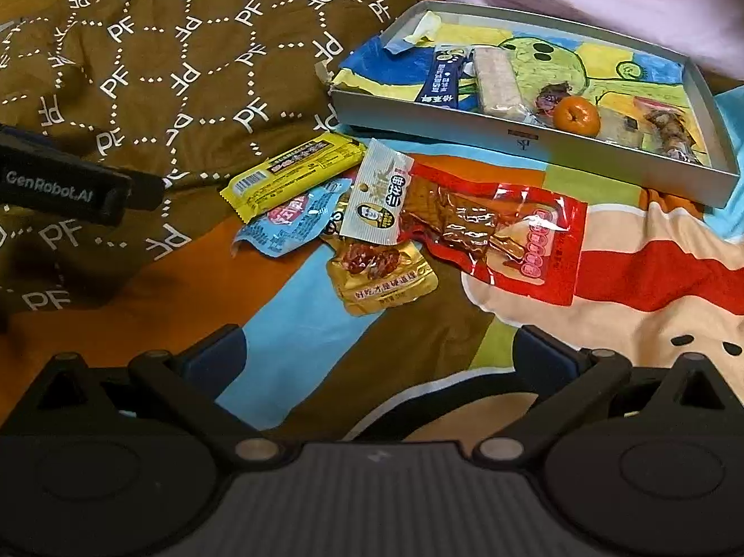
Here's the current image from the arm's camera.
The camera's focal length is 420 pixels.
So how long's the gold snack packet at (281, 179)?
Approximately 4.2 inches
